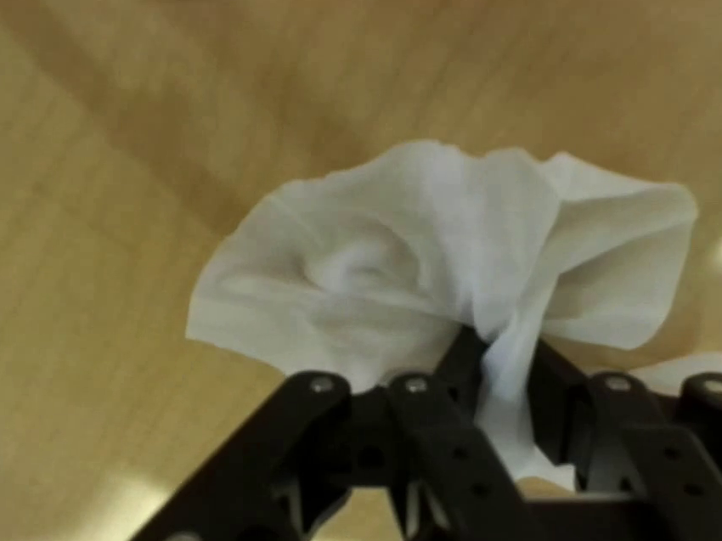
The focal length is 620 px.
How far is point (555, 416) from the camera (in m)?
0.127
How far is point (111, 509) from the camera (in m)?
0.219
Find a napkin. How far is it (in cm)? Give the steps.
Position in the image: (379, 256)
Endpoints: (273, 191), (634, 348)
Span in the image = sqrt((634 - 273)^2 + (348 - 191)^2) = 394 px
Actual span ≈ 10.1 cm
Depth = focal length * actual span / span in the image = 620 * 10.1 / 394 = 15.9 cm
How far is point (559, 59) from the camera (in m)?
0.131
